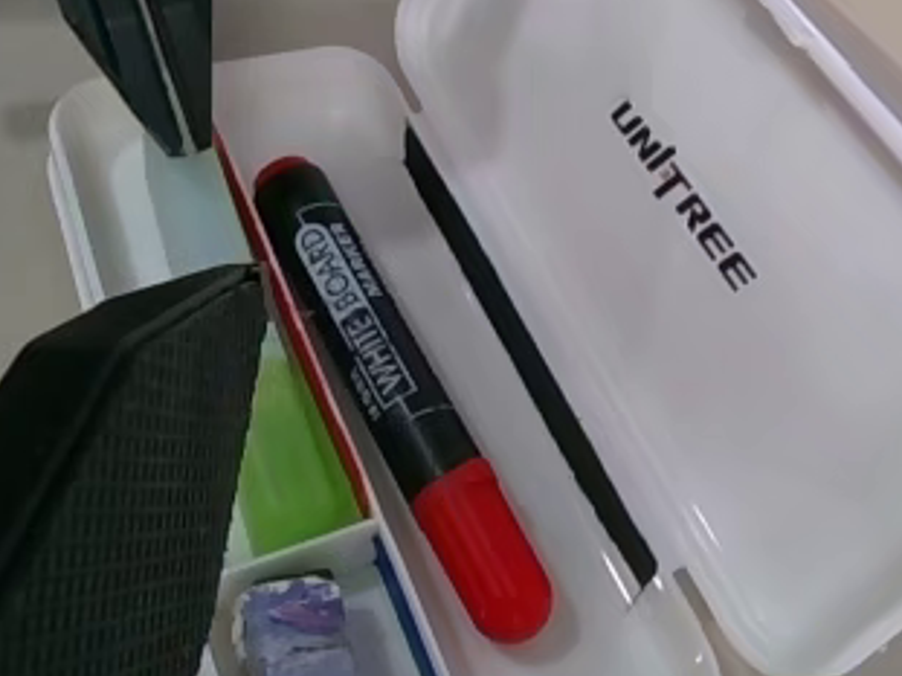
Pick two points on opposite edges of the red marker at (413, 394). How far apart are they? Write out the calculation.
Physical size ~ 1.7 cm
Edges: (366, 420), (440, 380)
Apparent size = sqrt((440 - 366)**2 + (420 - 380)**2) = 84 px
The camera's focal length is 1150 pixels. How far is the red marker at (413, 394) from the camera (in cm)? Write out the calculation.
Depth = focal length * physical size / apparent size = 1150 * 1.7 / 84 = 23.3 cm
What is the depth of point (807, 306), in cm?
20.7
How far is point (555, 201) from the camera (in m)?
0.257
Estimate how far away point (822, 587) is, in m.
0.203
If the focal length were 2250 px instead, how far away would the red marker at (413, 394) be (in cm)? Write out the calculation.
Depth = focal length * physical size / apparent size = 2250 * 1.7 / 84 = 45.5 cm
